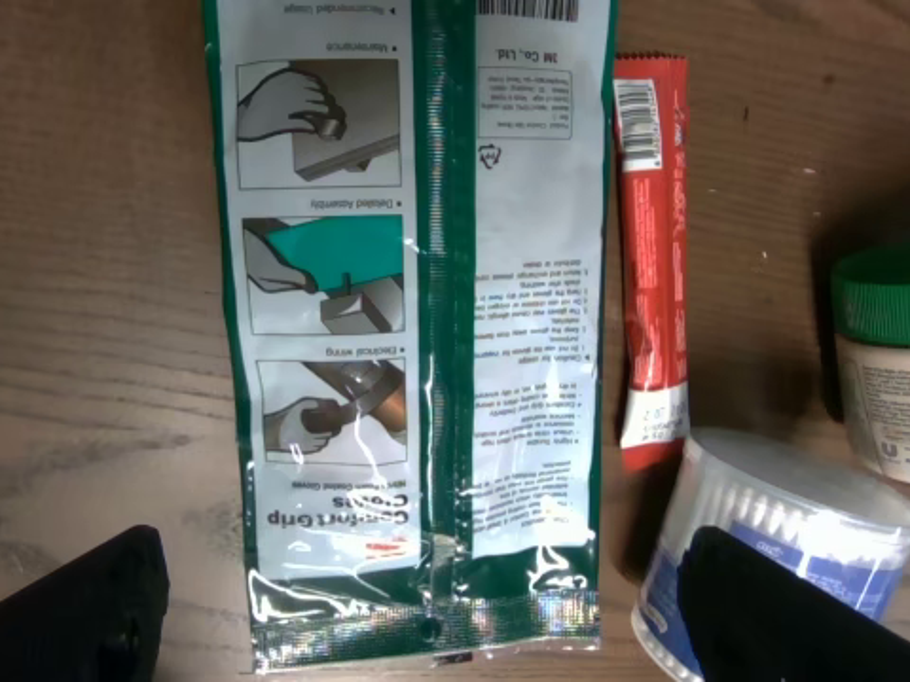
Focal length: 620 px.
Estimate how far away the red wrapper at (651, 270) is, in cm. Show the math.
Physical size ≈ 15.6 cm
Endpoints: (651, 57), (651, 465)
Size in the image = 465 - 57 = 408 px
Distance from the camera = focal length · physical size / size in the image = 620 · 15.6 / 408 = 23.7 cm
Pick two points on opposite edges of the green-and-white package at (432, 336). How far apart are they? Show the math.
Physical size ≈ 13.2 cm
Endpoints: (230, 336), (600, 336)
Size in the image = 600 - 230 = 370 px
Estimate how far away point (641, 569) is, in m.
0.269
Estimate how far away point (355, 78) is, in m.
0.189
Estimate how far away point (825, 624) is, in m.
0.064
